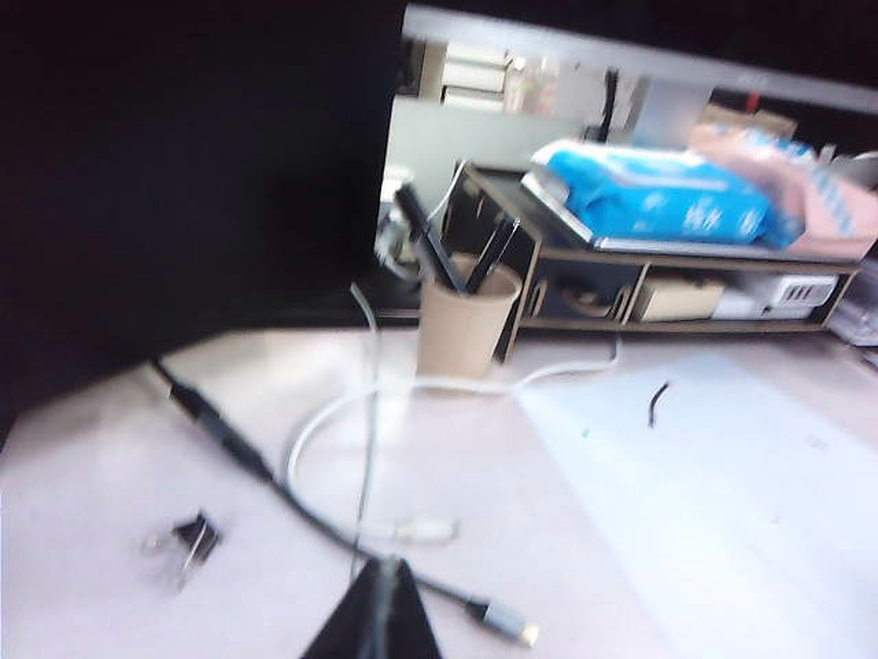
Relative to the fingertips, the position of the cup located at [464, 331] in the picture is higher.
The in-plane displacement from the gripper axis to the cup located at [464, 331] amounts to 16 millimeters right and 137 millimeters down.
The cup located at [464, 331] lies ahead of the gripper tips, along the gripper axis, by 326 millimeters.
